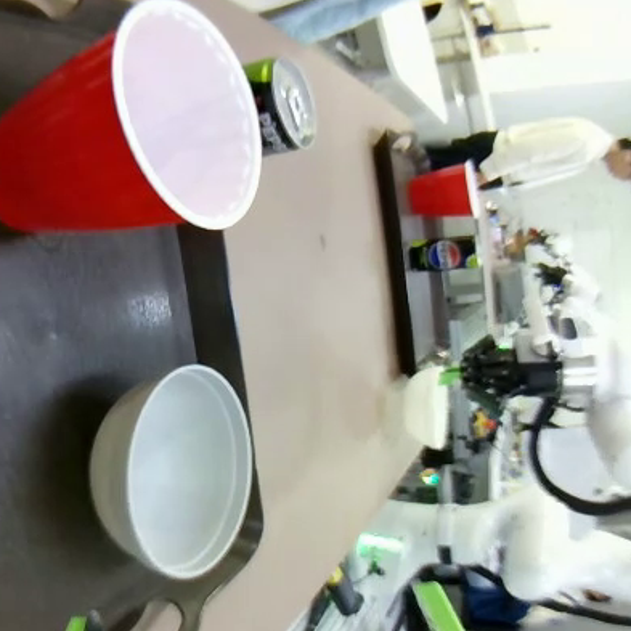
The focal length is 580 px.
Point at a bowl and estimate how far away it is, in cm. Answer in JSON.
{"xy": [170, 460], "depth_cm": 35.2}
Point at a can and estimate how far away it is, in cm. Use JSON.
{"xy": [284, 100], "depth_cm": 32.8}
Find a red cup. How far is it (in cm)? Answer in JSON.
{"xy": [81, 167], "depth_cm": 19.9}
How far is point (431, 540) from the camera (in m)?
1.016
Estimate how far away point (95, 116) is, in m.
0.181
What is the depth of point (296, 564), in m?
0.541
